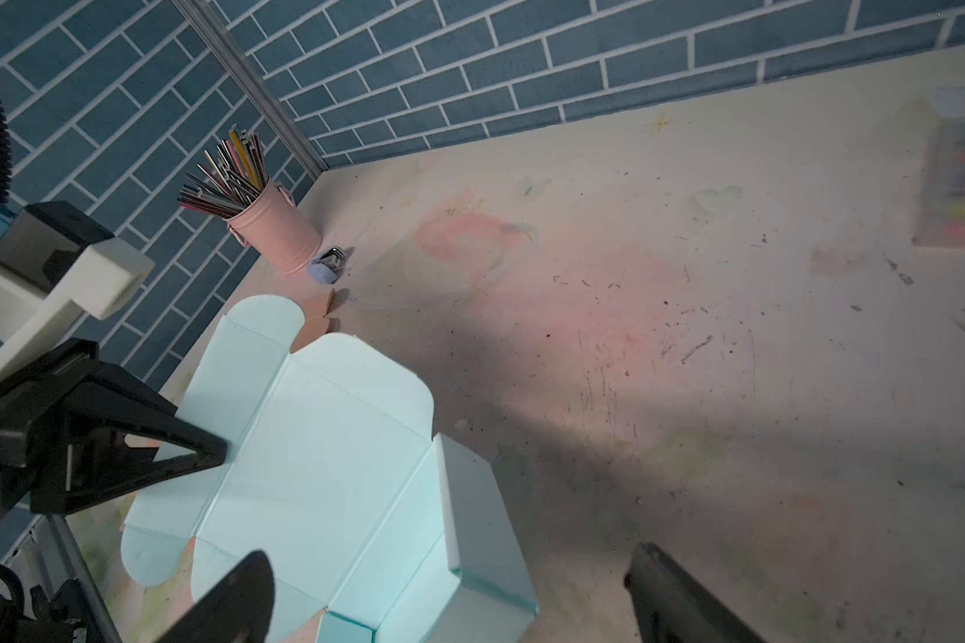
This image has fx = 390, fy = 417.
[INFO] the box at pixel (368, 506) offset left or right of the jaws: Left by 5 centimeters.
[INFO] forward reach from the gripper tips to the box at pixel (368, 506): 12 centimeters.
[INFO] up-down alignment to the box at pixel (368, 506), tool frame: Down by 11 centimeters.
